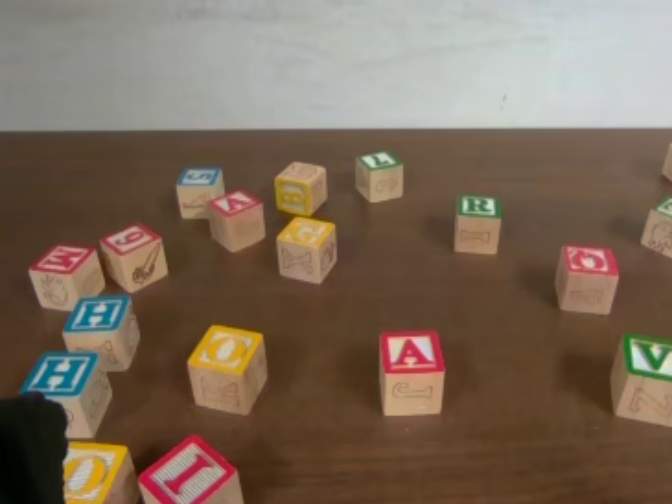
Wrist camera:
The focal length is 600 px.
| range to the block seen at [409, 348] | 30.5cm. |
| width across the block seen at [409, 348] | 3.2cm. |
